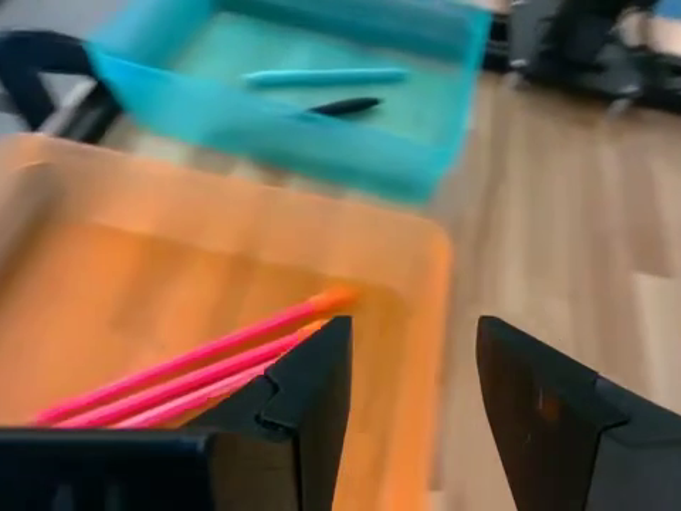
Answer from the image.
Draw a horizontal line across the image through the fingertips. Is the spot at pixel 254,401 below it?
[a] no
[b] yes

b

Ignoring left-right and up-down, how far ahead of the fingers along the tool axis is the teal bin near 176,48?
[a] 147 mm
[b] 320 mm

b

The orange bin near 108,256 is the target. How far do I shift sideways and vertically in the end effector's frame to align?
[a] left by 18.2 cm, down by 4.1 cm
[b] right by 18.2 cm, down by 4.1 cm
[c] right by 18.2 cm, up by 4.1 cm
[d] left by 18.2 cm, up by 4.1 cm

a

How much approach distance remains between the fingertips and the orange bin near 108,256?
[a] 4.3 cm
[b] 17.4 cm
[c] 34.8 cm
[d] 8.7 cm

b

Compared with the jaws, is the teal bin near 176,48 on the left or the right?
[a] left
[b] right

a

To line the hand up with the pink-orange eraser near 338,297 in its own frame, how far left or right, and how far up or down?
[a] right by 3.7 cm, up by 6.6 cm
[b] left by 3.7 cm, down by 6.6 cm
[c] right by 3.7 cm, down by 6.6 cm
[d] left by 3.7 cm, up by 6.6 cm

b

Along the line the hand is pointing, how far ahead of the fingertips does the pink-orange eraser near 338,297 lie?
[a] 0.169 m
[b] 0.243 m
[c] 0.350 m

a

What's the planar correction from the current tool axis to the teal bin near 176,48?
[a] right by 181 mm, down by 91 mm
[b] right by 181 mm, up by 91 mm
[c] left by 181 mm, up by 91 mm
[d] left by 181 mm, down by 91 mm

c

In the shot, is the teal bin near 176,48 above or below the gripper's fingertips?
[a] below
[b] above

b

